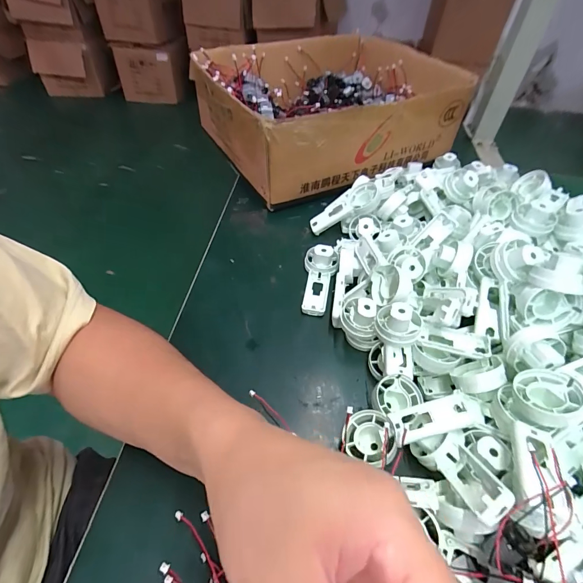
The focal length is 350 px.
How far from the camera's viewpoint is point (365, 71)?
687 mm

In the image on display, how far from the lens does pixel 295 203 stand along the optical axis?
498mm

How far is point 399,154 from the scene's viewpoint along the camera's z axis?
0.530 metres

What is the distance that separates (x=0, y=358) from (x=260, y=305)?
21.9 centimetres

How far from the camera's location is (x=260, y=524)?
130 mm

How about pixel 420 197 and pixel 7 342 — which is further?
pixel 420 197

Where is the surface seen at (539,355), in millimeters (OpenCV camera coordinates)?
(184, 48, 258)

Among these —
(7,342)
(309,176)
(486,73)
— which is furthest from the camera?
(486,73)

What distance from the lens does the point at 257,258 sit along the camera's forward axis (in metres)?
0.424

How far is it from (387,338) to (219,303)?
18.4cm

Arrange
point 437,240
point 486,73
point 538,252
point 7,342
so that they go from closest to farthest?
1. point 7,342
2. point 538,252
3. point 437,240
4. point 486,73

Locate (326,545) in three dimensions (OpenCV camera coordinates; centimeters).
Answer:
(1.2, 9.1, 12.5)

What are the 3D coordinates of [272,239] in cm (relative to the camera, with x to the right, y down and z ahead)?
(-2.5, -6.7, 45.1)

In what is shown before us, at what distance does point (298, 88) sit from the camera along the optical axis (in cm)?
66.7

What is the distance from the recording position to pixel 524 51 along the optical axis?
22.20 inches

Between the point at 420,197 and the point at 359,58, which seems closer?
the point at 420,197

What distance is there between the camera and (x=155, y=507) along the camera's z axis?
23.8cm

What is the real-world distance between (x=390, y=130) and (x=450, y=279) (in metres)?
0.257

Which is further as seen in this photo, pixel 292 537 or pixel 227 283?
pixel 227 283

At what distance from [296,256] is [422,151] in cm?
29.6

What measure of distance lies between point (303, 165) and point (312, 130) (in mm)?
47

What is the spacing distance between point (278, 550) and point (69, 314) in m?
0.238

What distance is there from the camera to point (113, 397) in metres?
0.238
